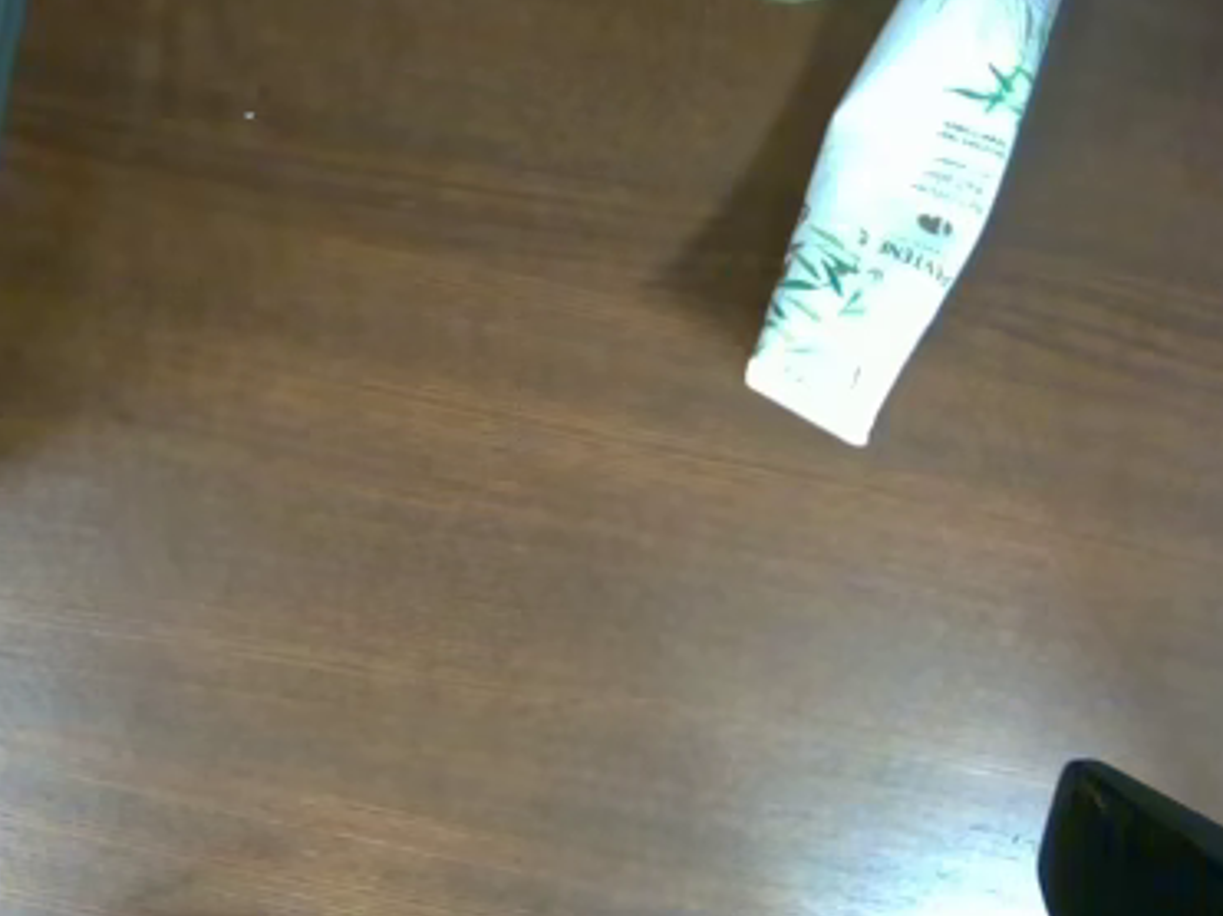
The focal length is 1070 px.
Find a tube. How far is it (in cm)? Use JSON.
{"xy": [934, 103], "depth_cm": 38.5}
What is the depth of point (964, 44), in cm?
37.9
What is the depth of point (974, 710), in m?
0.433
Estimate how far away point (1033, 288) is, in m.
0.425
